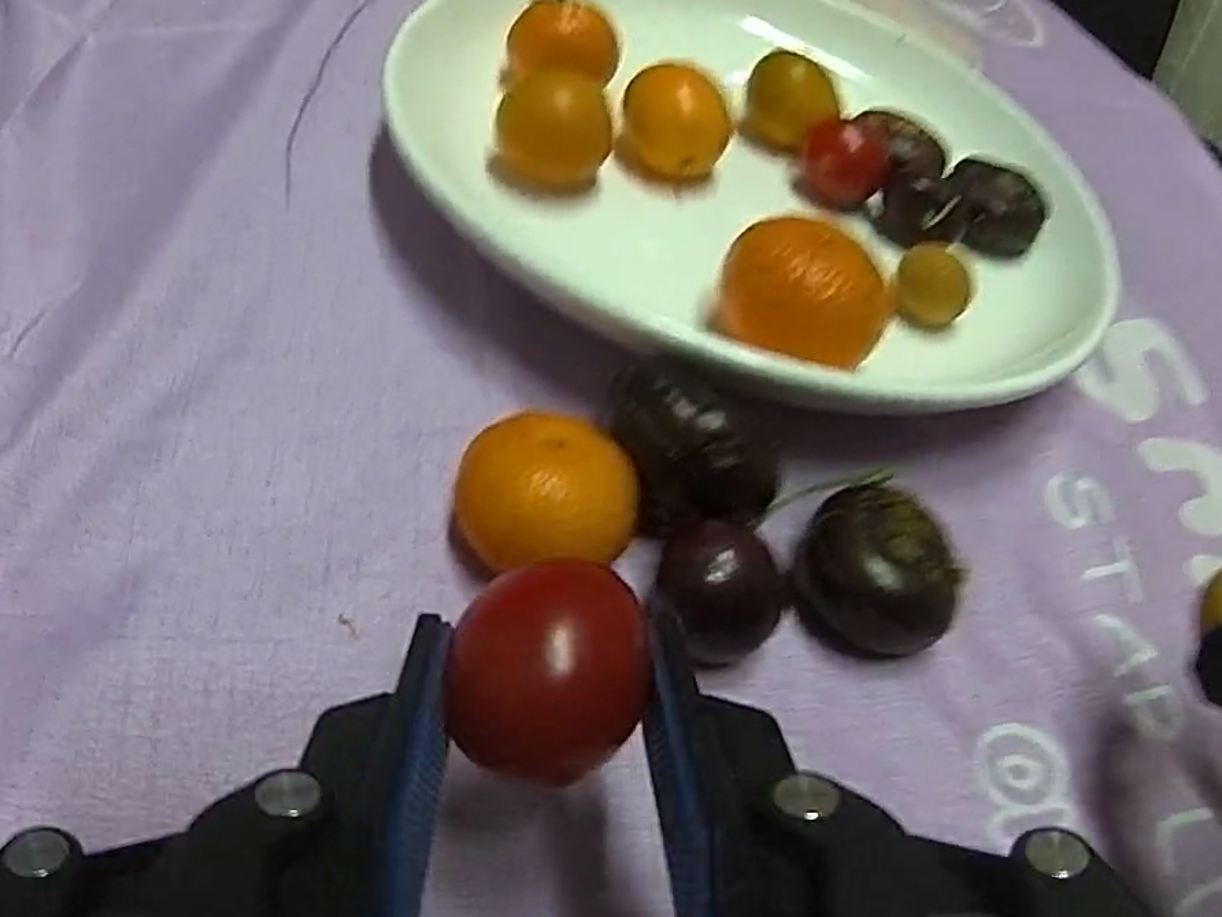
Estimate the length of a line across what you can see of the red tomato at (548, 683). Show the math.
Actual size: about 3.1 cm
Opposite edges: (548, 562), (548, 786)
Size in pixels = 786 - 562 = 224 px
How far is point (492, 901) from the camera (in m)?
0.135
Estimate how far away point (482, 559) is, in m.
0.167
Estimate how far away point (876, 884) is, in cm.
6.4
